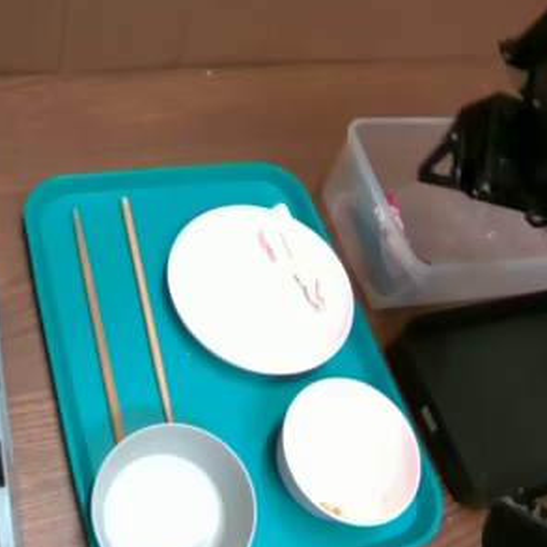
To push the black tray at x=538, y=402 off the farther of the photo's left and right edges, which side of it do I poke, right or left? Right.
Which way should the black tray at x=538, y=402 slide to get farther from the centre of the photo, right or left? Right.
